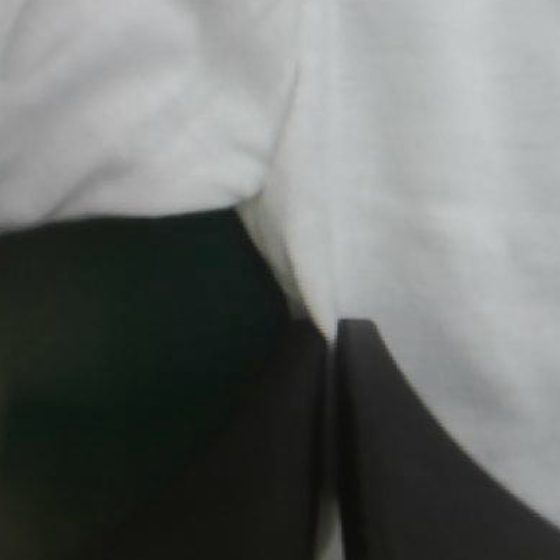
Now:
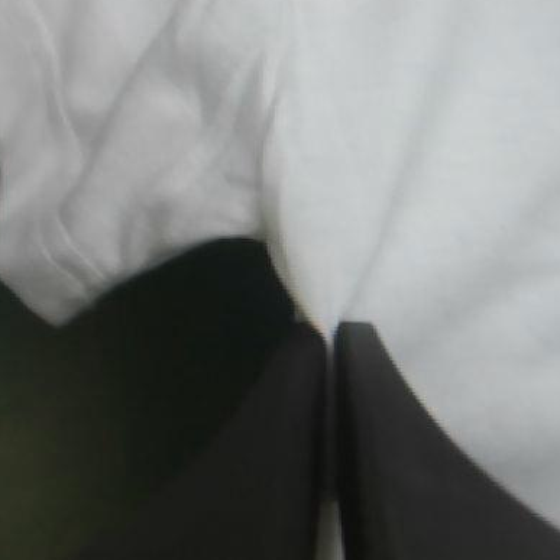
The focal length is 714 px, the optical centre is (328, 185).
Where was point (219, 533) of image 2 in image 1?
on the gripper
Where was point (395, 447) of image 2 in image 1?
on the gripper
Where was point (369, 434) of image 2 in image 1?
on the gripper
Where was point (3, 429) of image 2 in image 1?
out of view
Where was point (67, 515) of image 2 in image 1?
out of view
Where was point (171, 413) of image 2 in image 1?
[82, 473]
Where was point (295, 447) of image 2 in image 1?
on the gripper
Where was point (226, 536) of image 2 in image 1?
on the gripper
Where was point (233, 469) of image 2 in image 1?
on the gripper
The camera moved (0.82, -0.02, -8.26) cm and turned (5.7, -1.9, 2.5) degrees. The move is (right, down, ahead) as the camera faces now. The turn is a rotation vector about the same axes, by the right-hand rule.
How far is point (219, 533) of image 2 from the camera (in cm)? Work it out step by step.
Same point in image 1: it moves with the camera, so can't triangulate
Depth by eye ≈ 6.3 cm
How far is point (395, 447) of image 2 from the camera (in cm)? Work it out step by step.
Same point in image 1: it moves with the camera, so can't triangulate
Depth by eye ≈ 7.9 cm
